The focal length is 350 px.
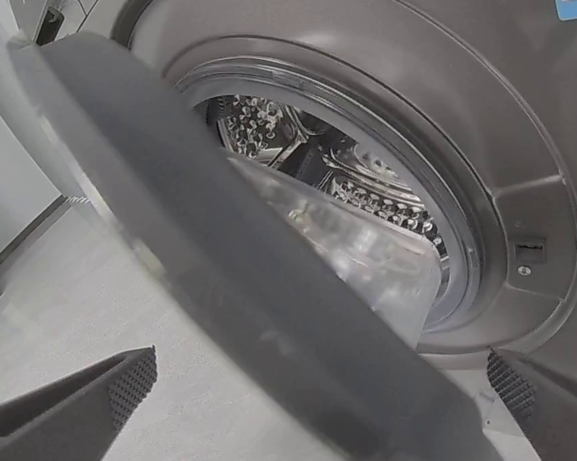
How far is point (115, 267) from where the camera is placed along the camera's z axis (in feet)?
5.466

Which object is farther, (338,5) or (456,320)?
(456,320)

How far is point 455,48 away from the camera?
4.90 inches

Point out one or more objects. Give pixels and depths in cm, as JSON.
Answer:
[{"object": "steel drum", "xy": [328, 172], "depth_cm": 65.9}]

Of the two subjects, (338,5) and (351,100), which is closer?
(338,5)

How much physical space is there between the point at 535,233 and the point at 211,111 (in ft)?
1.014

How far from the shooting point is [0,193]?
9.209ft

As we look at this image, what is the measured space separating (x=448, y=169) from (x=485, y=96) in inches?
2.22

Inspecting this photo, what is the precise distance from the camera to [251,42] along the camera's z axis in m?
0.191

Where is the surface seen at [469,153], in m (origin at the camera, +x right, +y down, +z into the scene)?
(0.094, -0.038, 0.166)

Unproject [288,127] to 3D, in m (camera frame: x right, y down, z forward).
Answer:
(-0.001, -0.191, 0.642)

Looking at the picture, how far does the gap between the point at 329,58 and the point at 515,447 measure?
609 millimetres

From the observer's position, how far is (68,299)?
166.8 centimetres

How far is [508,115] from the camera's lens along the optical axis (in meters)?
0.134

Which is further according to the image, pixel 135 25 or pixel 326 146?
pixel 326 146

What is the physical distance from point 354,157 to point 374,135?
430 mm

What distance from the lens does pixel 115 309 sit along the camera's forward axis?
1.366 metres

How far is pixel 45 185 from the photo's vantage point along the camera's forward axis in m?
3.115
